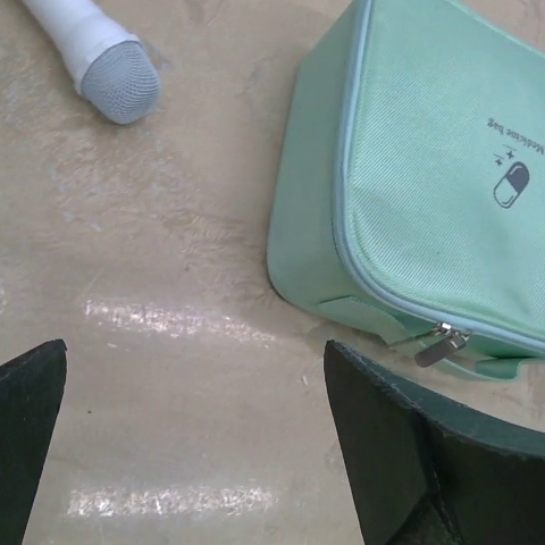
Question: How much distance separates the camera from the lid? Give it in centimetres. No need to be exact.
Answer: 27 centimeters

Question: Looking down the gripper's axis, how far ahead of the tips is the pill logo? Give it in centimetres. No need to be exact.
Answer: 15 centimeters

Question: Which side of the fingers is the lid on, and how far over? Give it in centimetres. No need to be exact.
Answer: 15 centimeters right

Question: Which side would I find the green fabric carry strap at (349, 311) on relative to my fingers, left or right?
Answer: Right

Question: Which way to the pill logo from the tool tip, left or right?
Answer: Right

